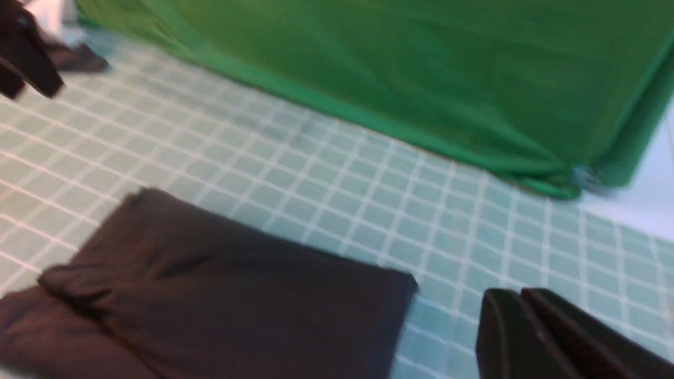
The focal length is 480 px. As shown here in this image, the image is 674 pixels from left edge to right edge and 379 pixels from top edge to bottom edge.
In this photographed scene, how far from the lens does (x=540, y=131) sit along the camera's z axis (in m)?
0.694

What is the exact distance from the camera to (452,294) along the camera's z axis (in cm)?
56.4

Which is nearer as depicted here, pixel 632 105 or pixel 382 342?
pixel 382 342

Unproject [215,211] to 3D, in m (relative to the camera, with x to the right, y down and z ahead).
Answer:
(-0.166, 0.017, 0.601)

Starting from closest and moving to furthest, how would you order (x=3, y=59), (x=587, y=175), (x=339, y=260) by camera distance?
(x=3, y=59) < (x=339, y=260) < (x=587, y=175)

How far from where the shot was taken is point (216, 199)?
2.027ft

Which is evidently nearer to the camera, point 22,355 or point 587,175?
point 22,355

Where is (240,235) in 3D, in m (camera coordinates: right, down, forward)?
(-0.128, 0.044, 0.575)

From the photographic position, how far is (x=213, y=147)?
69.2 centimetres

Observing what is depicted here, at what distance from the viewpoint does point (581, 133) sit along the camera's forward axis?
0.673 metres

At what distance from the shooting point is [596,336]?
3.39 inches

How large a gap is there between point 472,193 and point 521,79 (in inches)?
6.80

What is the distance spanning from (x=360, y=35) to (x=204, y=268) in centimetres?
40.7

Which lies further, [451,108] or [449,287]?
[451,108]

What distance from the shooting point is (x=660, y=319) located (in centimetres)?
58.2

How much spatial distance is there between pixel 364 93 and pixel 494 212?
0.276 metres

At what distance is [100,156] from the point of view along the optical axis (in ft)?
2.114

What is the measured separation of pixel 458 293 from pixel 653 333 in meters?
0.233

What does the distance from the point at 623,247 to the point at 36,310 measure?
717 mm

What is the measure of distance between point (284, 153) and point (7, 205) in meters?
0.347

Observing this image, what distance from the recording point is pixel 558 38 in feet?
2.000

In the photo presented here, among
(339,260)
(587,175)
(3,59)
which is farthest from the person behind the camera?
(587,175)

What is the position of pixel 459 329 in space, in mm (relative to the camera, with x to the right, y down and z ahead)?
(125, 145, 530)
